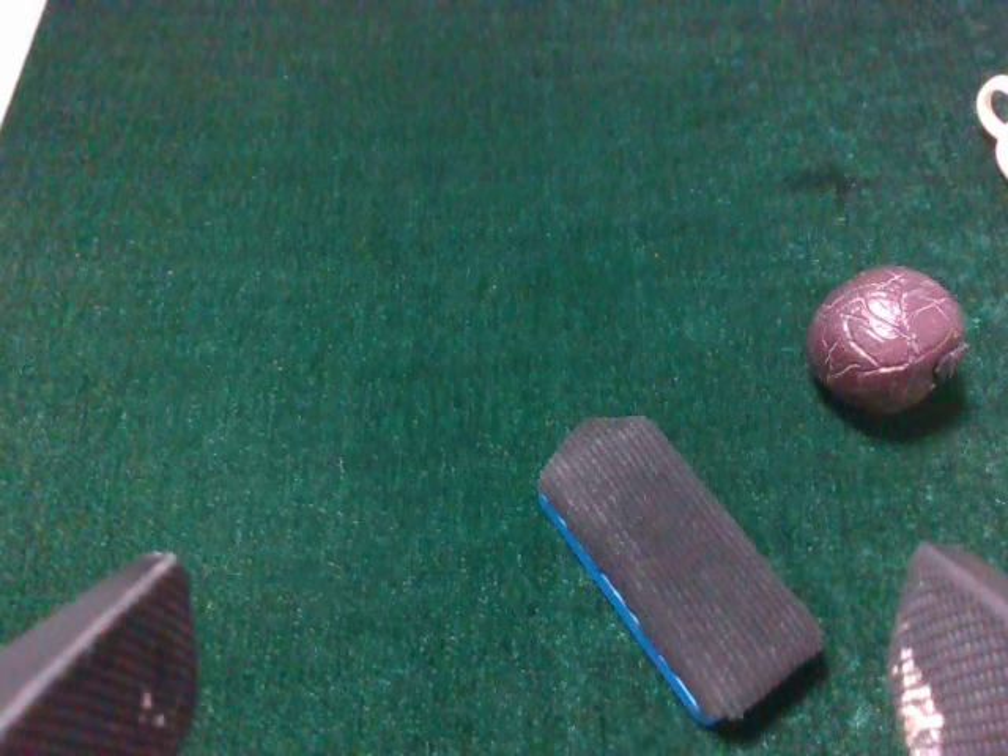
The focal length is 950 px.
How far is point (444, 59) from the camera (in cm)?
52.8
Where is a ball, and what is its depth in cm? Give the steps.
Location: (887, 337)
Edge pixels: (828, 389), (943, 289)
Size in the image = √((943 - 828)² + (389 - 289)²) = 152 px
True size ≈ 5.9 cm
Depth = focal length · true size / size in the image = 950 · 5.9 / 152 = 36.9 cm
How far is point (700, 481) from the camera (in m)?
0.367
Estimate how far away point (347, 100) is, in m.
0.508
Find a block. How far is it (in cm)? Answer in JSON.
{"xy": [676, 567], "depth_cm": 34.2}
